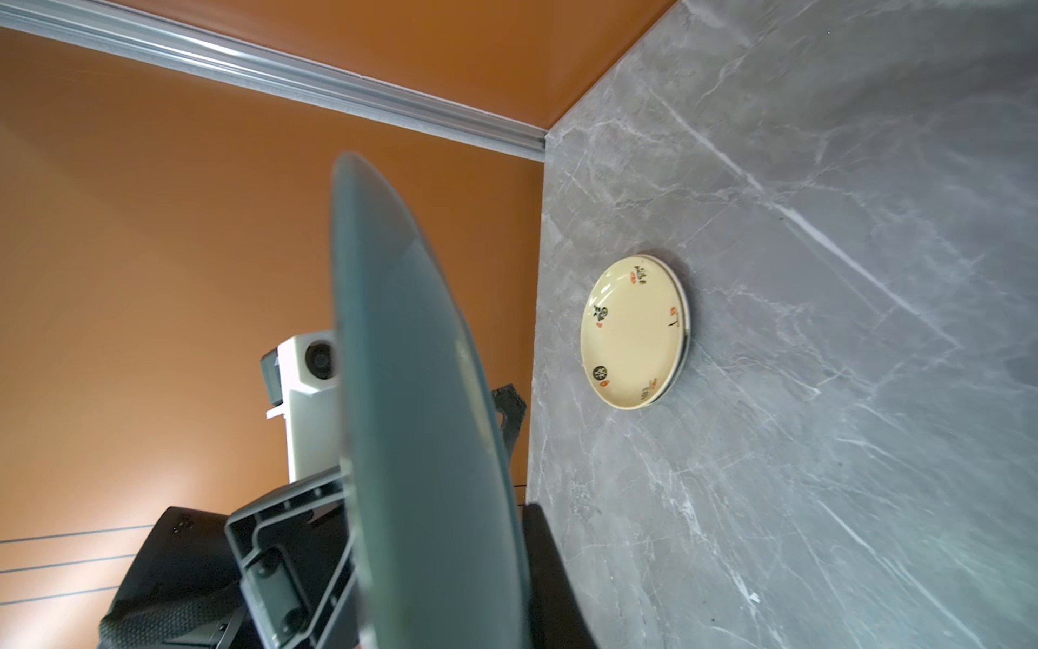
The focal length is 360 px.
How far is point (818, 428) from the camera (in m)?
0.240
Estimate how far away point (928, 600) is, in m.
0.190
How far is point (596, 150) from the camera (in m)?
0.506
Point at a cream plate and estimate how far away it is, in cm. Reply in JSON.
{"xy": [636, 314], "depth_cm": 40.1}
